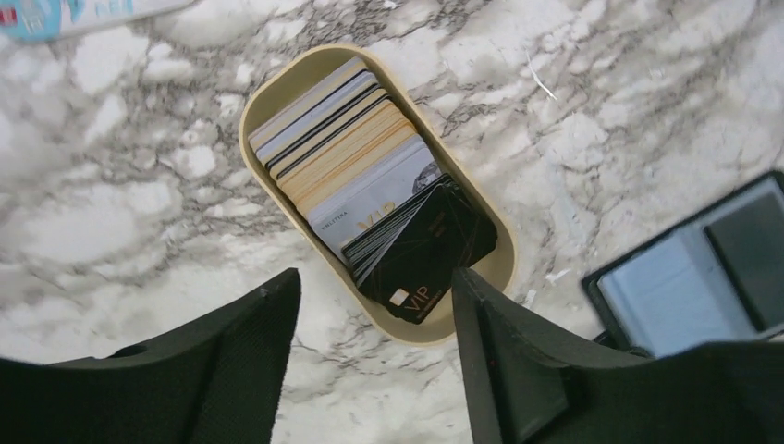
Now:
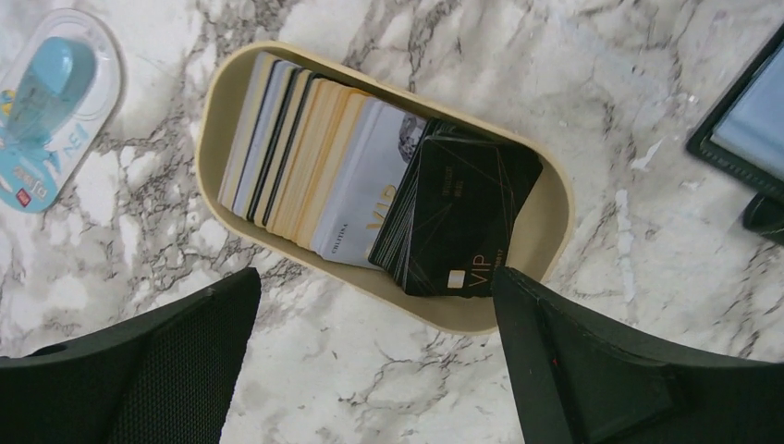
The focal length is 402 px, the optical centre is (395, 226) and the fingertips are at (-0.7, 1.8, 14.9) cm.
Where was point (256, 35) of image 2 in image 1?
[343, 39]
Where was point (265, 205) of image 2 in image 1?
[288, 164]
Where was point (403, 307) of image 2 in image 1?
[357, 297]
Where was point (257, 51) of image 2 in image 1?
[355, 54]
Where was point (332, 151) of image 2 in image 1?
[368, 155]
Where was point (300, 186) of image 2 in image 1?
[327, 165]
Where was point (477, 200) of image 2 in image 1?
[446, 246]
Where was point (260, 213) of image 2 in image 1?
[279, 167]
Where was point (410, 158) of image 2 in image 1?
[417, 192]
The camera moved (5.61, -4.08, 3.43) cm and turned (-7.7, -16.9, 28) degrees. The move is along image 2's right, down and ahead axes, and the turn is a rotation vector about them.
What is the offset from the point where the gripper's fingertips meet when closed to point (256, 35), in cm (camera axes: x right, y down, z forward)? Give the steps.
Same point in image 1: (343, 39)
Lens distortion: small
With the camera's turn undone = (343, 39) rotated by (7.7, 16.9, -28) degrees = (359, -2)
Shift in x = 359 - 256 = 103 px
Pixels from centre = 359 - 395 = -36 px
Depth = (focal length · move right - pixels from centre · move ahead) / shift = (402 · 5.61 - (-36) · 3.43) / 103 = (2255.22 - (-123.48)) / 103 = 2378.7 / 103 = 23.1 cm
Right of the camera ≈ -8.1 cm
Down from the camera ≈ -11.1 cm
From the fingertips = (right, down, depth) - fingertips = (-8.1, -11.1, 23.1) - (-0.7, 1.8, 14.9) = (-7.4, -12.9, 8.2) cm
Between the fingers? no
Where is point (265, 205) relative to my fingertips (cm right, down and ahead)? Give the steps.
Same point in image 1: (288, 164)
Lens distortion: small
With the camera's turn undone = (288, 164) rotated by (7.7, 16.9, -28) degrees = (375, 142)
Shift in x = 375 - 265 = 110 px
Pixels from centre = 375 - 395 = -20 px
Depth = (focal length · move right - pixels from centre · move ahead) / shift = (402 · 5.61 - (-20) · 3.43) / 110 = (2255.22 - (-68.6)) / 110 = 2323.82 / 110 = 21.1 cm
Right of the camera = (x - centre x) · depth / focal length = (265 - 395) · 21.1 / 402 = -6.8 cm
Down from the camera = (y - centre y) · depth / focal length = (205 - 226) · 21.1 / 402 = -1.1 cm
From the fingertips = (right, down, depth) - fingertips = (-6.8, -1.1, 21.1) - (-0.7, 1.8, 14.9) = (-6.1, -2.9, 6.2) cm
Between the fingers? no
